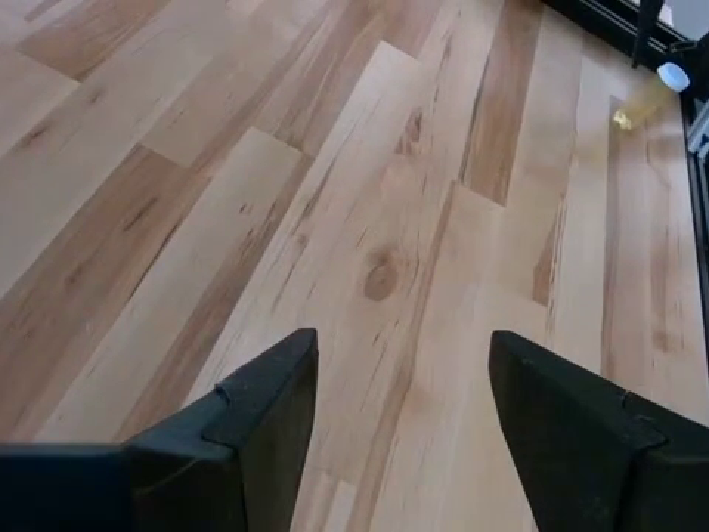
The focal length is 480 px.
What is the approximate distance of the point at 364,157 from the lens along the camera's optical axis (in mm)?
312

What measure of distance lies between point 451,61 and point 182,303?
29.7 cm

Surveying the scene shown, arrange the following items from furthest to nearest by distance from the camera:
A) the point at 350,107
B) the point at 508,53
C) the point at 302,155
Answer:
the point at 508,53
the point at 350,107
the point at 302,155

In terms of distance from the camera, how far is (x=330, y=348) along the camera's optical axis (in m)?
0.245

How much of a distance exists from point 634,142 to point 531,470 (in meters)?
0.444

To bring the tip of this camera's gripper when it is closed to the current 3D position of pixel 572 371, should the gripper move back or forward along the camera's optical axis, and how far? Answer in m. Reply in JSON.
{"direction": "back", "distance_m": 0.027}

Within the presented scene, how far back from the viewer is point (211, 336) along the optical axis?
0.748 feet

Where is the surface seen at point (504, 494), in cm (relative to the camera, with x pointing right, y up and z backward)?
(7.6, -11.7, -24.0)

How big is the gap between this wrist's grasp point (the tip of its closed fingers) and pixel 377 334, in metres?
0.149

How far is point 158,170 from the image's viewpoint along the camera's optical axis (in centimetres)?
25.8

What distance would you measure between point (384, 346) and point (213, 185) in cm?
12.8

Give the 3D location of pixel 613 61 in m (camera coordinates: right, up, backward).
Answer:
(0.273, 0.216, -0.494)

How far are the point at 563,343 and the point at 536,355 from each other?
23.2 centimetres

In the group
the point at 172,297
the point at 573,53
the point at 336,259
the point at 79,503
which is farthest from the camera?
the point at 573,53

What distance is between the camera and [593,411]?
6.8 centimetres

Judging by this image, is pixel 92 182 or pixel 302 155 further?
pixel 302 155

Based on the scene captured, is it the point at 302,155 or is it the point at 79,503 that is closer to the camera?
the point at 79,503

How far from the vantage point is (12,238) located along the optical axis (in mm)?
218

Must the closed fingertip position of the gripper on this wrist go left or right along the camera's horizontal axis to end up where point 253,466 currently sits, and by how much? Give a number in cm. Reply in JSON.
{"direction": "left", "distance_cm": 2.6}

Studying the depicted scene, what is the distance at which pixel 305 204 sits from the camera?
0.919 feet

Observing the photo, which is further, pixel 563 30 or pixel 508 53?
pixel 563 30

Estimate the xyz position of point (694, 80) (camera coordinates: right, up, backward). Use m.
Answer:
(0.372, 0.203, -0.508)

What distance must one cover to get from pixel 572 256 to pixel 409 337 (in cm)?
15.3

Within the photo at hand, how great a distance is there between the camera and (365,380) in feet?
0.797

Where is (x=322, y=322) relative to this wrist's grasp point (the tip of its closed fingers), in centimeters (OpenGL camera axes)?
(-3.0, -1.0, -14.1)

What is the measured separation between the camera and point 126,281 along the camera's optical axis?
0.226m

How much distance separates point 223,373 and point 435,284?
0.131 m
